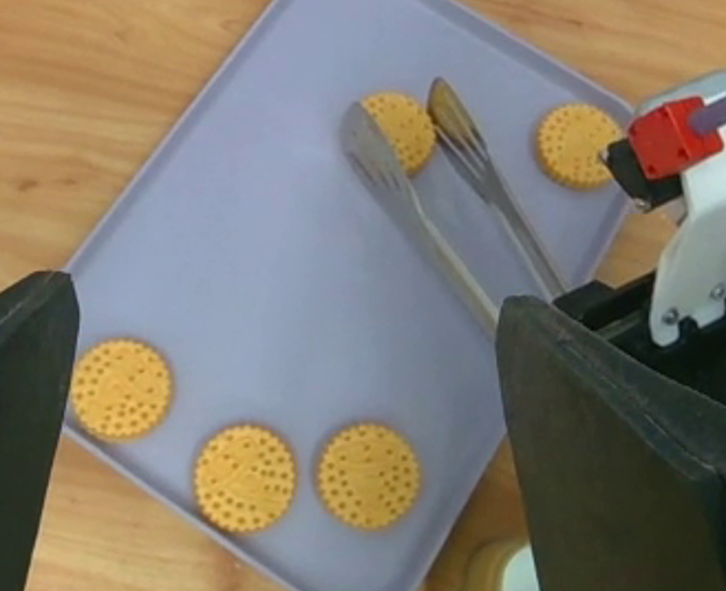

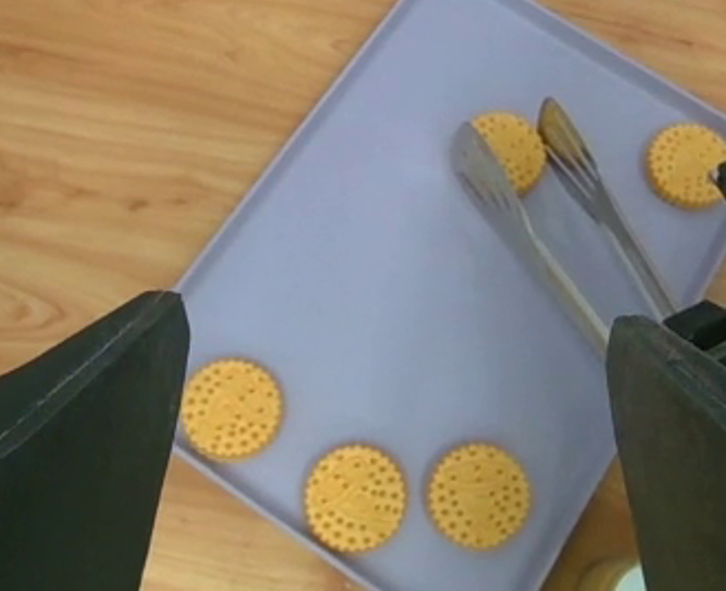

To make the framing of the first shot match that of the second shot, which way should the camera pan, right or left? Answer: Left
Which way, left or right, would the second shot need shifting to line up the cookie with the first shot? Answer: Left
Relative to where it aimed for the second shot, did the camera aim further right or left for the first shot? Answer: Right
